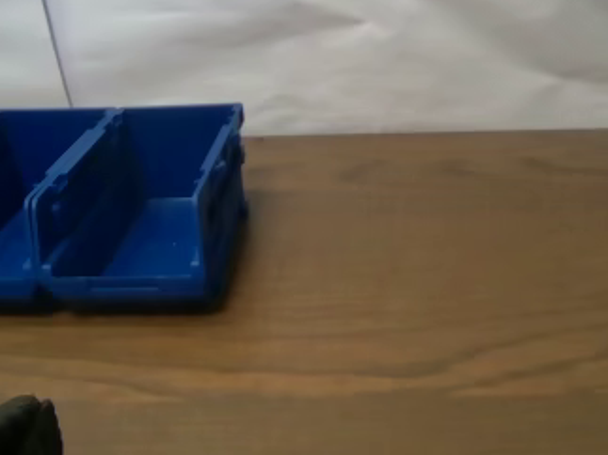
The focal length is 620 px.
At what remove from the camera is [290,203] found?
0.501 metres

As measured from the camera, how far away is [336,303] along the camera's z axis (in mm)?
389

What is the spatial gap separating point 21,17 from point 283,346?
41.5 centimetres

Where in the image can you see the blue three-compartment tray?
[138, 277]

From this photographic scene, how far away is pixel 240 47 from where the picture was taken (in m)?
0.573

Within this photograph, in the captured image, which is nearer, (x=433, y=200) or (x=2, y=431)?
(x=2, y=431)

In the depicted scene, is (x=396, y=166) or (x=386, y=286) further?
(x=396, y=166)

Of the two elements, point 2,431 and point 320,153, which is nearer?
point 2,431

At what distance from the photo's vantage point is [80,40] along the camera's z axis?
58.1 centimetres

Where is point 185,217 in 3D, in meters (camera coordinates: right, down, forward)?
(-0.090, -0.008, 0.486)

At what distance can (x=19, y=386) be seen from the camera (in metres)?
0.347

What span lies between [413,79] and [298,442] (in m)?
0.383

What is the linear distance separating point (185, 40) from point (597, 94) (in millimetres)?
393

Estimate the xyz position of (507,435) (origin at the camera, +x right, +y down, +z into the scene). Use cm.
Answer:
(9.9, 10.0, 29.2)

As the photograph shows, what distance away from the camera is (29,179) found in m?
0.518

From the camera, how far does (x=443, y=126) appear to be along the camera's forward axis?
59.9cm

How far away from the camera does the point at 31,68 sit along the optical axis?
1.967ft

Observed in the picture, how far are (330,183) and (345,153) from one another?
0.062 meters
